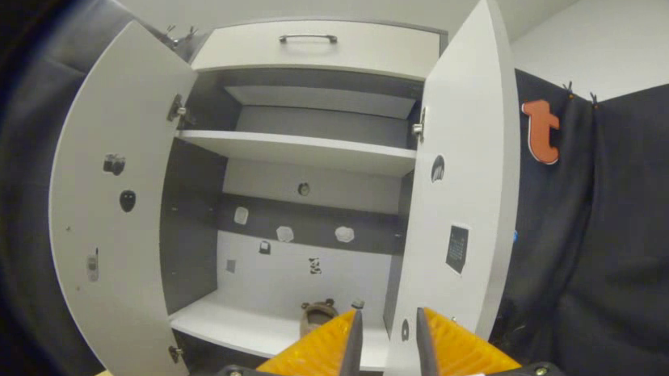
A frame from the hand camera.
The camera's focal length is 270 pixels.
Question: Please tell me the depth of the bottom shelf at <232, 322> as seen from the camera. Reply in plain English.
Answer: From where the picture was taken, the bottom shelf at <232, 322> is about 50.7 cm away.

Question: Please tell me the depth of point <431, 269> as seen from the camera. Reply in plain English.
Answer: From where the picture was taken, point <431, 269> is about 24.0 cm away.

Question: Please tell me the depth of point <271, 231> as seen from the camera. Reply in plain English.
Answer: From where the picture was taken, point <271, 231> is about 69.6 cm away.

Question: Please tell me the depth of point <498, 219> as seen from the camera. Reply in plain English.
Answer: From where the picture was taken, point <498, 219> is about 13.2 cm away.

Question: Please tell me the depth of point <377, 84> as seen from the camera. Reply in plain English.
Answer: From where the picture was taken, point <377, 84> is about 45.1 cm away.

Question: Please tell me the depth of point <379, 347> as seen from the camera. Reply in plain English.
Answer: From where the picture was taken, point <379, 347> is about 46.8 cm away.

